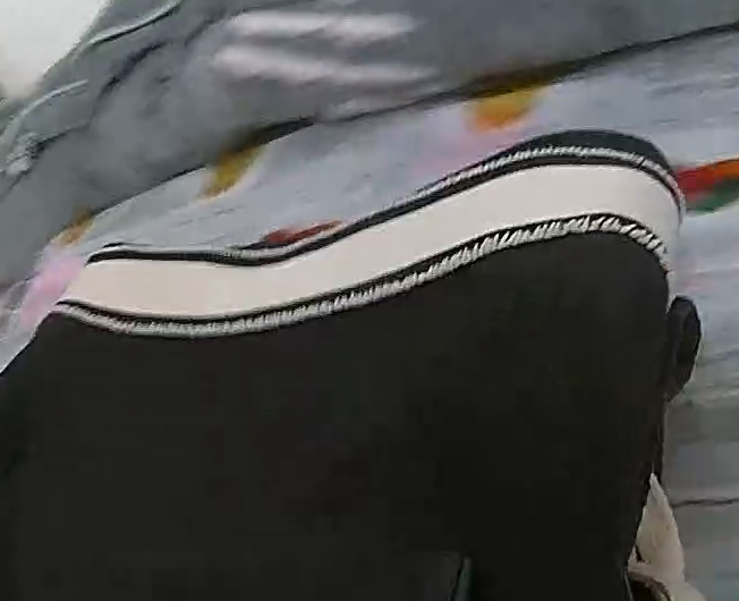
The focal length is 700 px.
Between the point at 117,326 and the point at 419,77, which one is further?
the point at 419,77

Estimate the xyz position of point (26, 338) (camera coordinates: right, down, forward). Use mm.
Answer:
(-326, 24, 604)

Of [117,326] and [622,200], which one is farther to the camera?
[117,326]

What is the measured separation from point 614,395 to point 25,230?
798 millimetres

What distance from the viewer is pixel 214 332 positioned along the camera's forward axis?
24.1cm

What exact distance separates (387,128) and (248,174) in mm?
128

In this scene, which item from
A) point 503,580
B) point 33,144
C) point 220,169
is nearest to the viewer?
point 503,580

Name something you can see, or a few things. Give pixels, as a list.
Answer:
- pants (289, 466)

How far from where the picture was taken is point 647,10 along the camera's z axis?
33.2 cm

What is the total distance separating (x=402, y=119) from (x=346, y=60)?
56 mm

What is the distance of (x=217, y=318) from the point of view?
249 millimetres

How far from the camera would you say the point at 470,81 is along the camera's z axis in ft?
1.375

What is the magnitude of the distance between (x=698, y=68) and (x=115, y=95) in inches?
21.89

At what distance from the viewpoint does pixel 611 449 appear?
0.112 metres

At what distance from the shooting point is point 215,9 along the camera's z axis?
0.541 metres

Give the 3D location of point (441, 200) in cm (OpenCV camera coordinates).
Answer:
(2.1, -3.0, 20.5)

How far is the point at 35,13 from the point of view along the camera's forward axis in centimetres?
101.8

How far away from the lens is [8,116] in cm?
99.6
